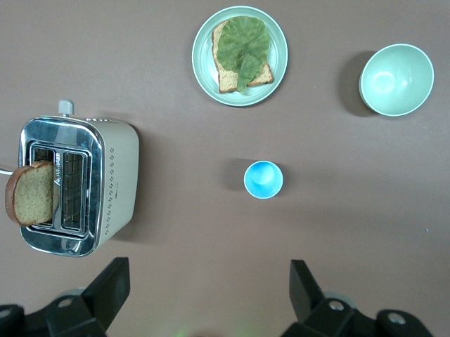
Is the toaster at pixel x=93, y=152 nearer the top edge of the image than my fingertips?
Yes.
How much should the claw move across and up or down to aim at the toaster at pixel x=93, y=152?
Left by 21.8 centimeters, up by 6.8 centimeters.
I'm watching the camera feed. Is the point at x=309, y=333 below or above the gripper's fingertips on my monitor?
Below.
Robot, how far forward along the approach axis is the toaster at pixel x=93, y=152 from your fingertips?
30.3 centimeters.
